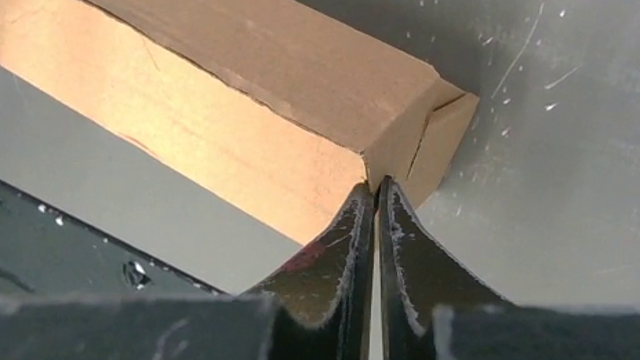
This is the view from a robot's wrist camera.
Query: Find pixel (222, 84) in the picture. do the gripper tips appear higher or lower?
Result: lower
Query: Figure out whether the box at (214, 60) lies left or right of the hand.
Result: left
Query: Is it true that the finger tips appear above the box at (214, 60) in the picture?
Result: no
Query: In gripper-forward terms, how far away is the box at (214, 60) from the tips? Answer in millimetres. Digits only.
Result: 35
